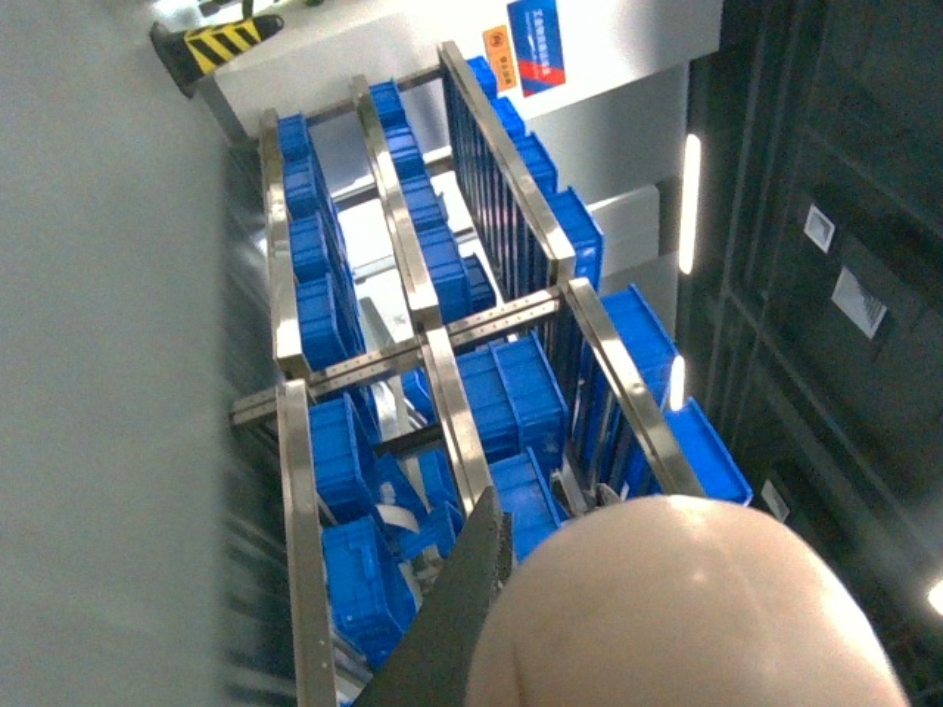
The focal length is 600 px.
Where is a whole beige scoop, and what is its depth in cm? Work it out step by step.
Position in the image: (666, 600)
Opposite edges: (498, 601), (853, 601)
Span in pixels = 853 - 498 = 355 px
Physical span ≈ 4.5 cm
Distance from the camera = focal length * physical span / span in pixels = 600 * 4.5 / 355 = 7.6 cm
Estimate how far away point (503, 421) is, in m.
1.93
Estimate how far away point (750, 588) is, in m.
0.07
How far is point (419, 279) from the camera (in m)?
2.34
